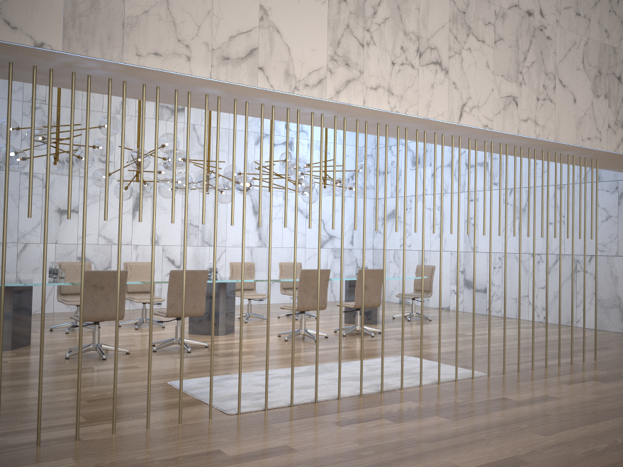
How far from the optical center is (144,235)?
487 inches

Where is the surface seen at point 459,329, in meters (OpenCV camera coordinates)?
(2.41, 1.56, 10.16)

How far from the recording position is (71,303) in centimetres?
908

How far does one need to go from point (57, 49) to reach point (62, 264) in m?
6.19

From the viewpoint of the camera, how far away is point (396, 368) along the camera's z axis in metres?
6.73

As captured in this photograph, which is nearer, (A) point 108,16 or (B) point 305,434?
(A) point 108,16

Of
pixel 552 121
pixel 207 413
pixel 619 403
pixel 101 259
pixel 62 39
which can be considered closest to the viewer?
pixel 62 39

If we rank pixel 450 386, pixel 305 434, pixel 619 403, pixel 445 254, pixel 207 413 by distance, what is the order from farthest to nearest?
1. pixel 445 254
2. pixel 450 386
3. pixel 619 403
4. pixel 207 413
5. pixel 305 434

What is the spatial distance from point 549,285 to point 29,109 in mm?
9829

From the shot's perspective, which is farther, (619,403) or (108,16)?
(619,403)

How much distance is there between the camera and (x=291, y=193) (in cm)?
1425

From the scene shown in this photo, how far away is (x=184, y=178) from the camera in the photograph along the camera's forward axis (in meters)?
8.56

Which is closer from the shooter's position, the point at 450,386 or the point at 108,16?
the point at 108,16

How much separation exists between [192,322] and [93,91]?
479 centimetres

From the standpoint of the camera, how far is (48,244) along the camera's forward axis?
11.4 m

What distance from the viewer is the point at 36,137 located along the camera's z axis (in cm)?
742

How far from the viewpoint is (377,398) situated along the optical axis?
5.50 metres

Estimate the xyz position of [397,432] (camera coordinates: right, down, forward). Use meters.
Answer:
(0.62, 1.43, 4.51)

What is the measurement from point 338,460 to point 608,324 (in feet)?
26.2

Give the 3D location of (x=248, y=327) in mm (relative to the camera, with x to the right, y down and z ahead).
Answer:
(-993, 1487, 9966)

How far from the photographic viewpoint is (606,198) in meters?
10.4

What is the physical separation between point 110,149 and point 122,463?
18.5ft

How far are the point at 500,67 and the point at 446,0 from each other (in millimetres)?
903
